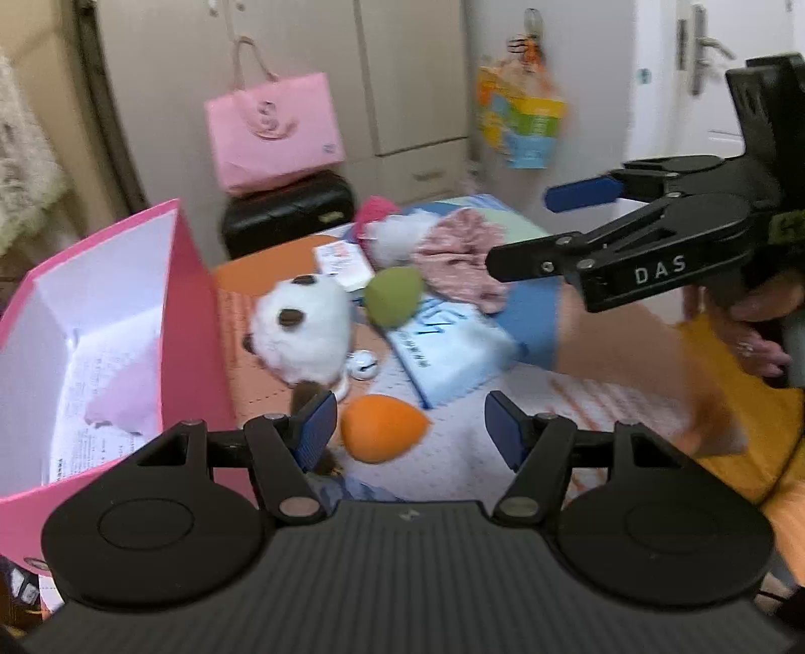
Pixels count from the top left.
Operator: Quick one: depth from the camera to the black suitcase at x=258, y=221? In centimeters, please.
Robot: 82.8 centimeters.
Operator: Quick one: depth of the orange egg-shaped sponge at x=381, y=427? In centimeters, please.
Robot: 20.3 centimeters.
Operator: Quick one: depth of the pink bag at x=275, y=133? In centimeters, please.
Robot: 80.9 centimeters.
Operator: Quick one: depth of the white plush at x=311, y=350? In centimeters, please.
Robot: 23.5 centimeters.
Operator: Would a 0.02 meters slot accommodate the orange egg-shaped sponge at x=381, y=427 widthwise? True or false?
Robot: False.
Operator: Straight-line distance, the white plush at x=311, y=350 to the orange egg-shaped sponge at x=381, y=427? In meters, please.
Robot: 0.069 meters.
